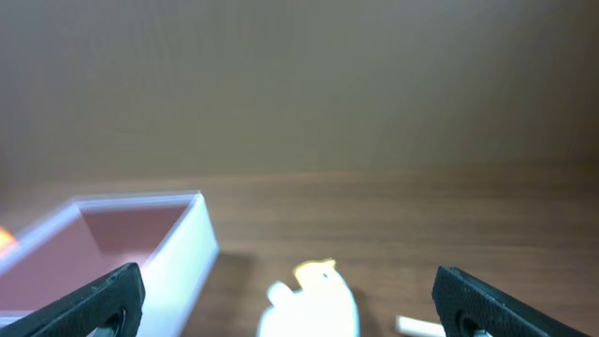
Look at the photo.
To aim at the white duck at (313, 312), where should the TCP go, across and up or down? No need to be exact.
13 millimeters right / 138 millimeters down
How big is the gap between the gripper tips and the box at (105, 230)? No need to be exact.
440 millimeters
What's the distance to the white duck at (313, 312) from the camera position? No need to be exact.
246 millimeters
